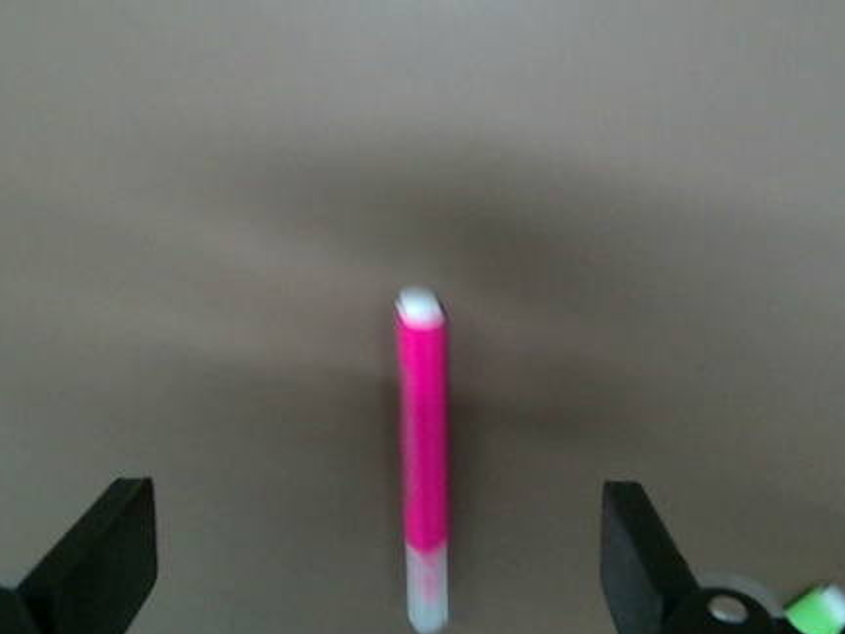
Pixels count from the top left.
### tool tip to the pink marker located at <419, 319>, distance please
10.9 centimetres

